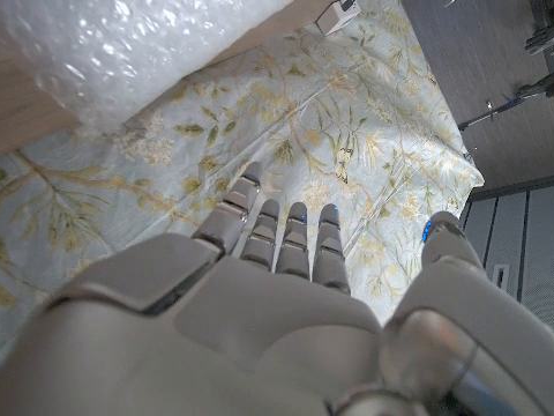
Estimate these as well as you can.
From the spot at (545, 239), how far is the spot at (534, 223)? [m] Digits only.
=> 0.162
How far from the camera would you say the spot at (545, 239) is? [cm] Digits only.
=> 132.1
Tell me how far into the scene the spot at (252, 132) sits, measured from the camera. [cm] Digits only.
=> 55.3
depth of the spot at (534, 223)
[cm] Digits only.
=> 144.3
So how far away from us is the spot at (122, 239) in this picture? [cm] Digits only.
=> 43.8
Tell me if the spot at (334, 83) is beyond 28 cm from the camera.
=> yes
